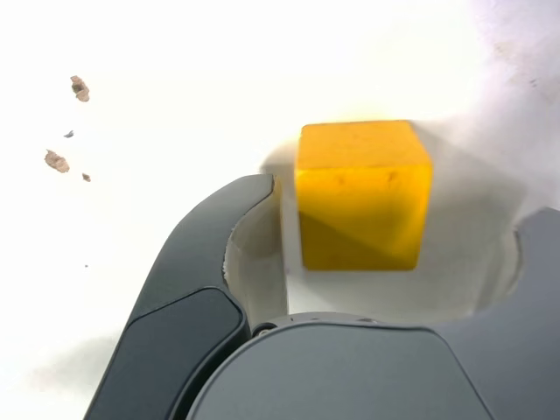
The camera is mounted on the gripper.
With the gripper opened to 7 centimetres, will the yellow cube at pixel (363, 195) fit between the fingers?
yep
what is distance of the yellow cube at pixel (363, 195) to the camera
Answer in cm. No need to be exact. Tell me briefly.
Depth: 10 centimetres.
